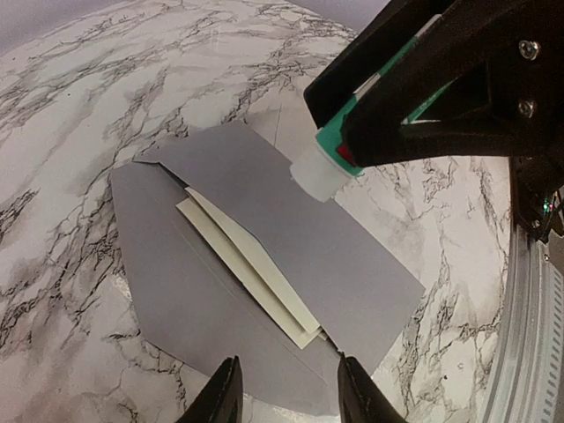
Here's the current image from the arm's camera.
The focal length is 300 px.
Quick one: depth of point (248, 176) in inches? Reply in plain English.
I'd estimate 9.0 inches.
how far away is point (92, 352) from the camera in this shot
I need it in inches. Reply in plain English.
Estimated at 5.4 inches.
Which has the lower depth value, point (371, 104) or point (168, 335)? Reply in plain English.
Point (371, 104) is the nearer one.
Farther one, point (34, 122) or point (182, 56)? Reply in plain English.
point (182, 56)
Estimate how far from the lens point (465, 275) is. I need it in inches. Reply in plain English.
9.0 inches, roughly.
How far are point (182, 56) and point (371, 104) from each other in inches? Reply in plain English.
Straight line: 12.5 inches.
Estimate how far point (92, 352) lies from point (465, 275) in the physical scene. I need it in inches. Reply in plain English.
Around 11.4 inches.
So how far is point (34, 122) from point (168, 335) in inches? Reply in plain English.
Around 9.7 inches, point to point.
